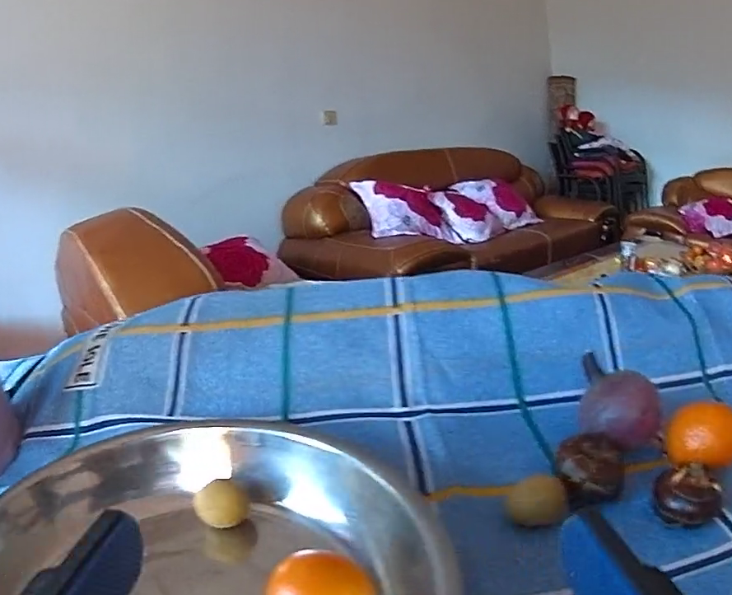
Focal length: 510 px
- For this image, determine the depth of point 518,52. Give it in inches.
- I'd say 150.7 in.
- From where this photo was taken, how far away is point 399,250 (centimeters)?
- It's 216.0 cm away.
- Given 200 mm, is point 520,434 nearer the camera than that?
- No.
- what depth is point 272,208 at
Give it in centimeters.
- Its depth is about 270.4 cm.
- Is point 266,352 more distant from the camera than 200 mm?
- Yes.
